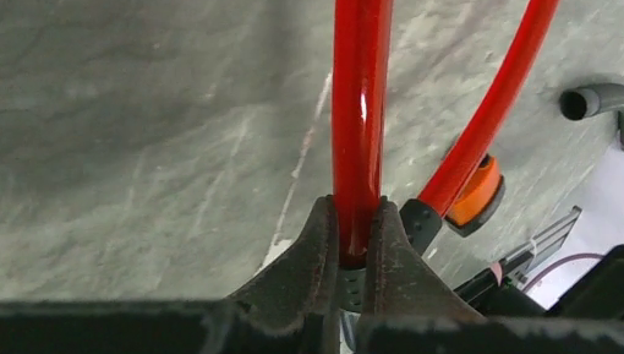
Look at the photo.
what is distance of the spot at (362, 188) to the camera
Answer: around 12.5 cm
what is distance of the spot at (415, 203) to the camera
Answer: around 18.7 cm
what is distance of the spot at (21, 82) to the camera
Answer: around 12.2 cm
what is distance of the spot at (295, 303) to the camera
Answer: around 7.9 cm
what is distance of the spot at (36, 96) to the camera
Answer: around 12.6 cm
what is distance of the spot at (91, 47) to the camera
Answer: around 12.7 cm
